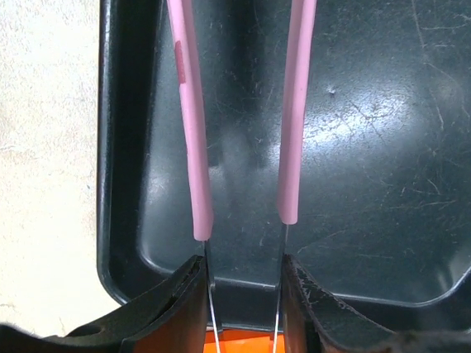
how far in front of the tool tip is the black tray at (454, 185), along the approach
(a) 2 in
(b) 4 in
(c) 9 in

(a)

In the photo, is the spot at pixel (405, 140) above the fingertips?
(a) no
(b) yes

(b)

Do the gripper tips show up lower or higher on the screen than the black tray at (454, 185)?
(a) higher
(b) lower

(b)

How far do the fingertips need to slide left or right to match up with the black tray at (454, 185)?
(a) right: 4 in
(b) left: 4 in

(a)

